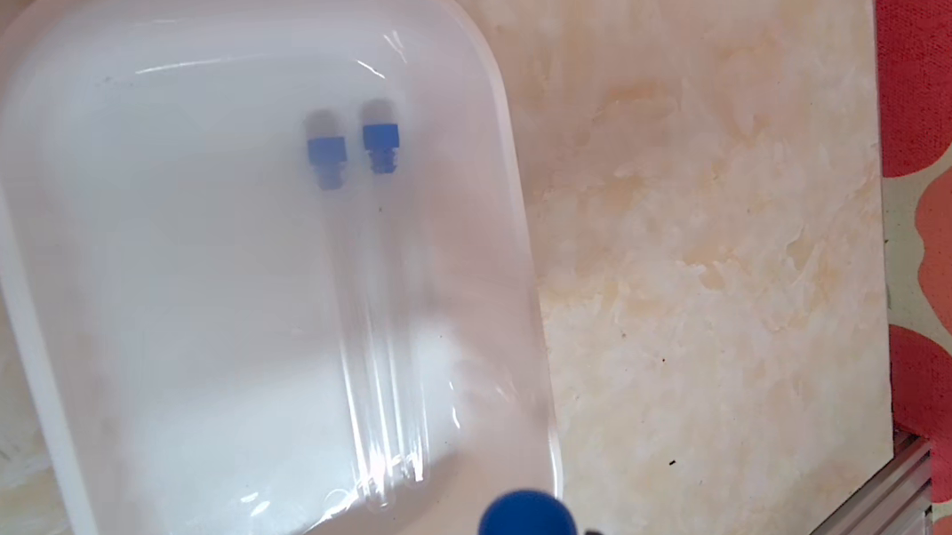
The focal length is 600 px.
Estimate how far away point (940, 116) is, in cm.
57.5
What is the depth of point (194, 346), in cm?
23.3
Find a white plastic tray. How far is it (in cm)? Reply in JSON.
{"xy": [160, 81], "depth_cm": 22.3}
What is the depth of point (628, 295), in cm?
37.2
